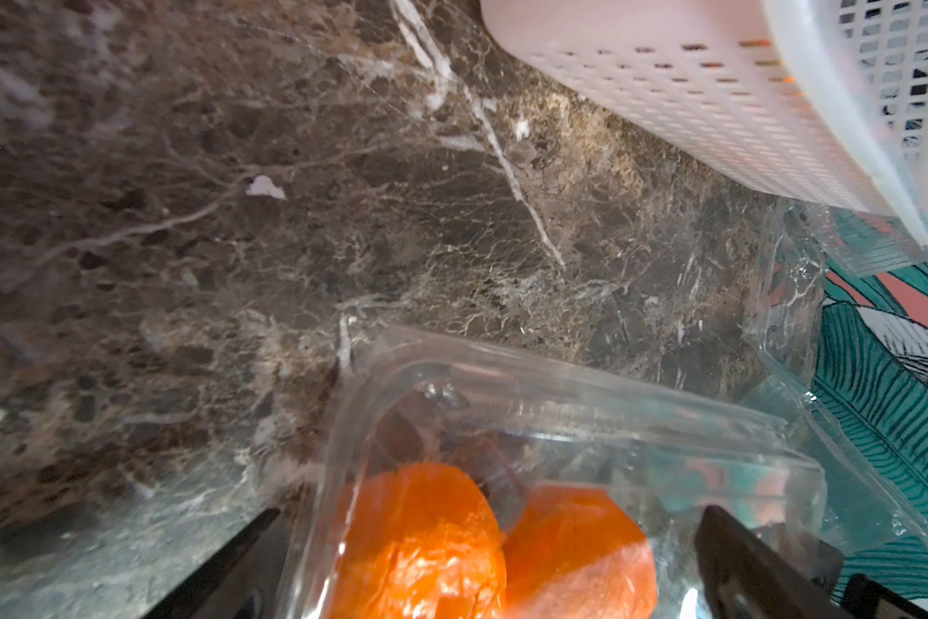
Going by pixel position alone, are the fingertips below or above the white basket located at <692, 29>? Below.
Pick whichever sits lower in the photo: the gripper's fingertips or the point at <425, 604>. The point at <425, 604>.
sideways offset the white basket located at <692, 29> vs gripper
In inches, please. 1.8 inches right.
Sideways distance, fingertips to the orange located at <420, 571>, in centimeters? 1.8 centimeters left.
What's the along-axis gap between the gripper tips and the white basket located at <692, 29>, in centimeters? Approx. 4.7 centimeters.
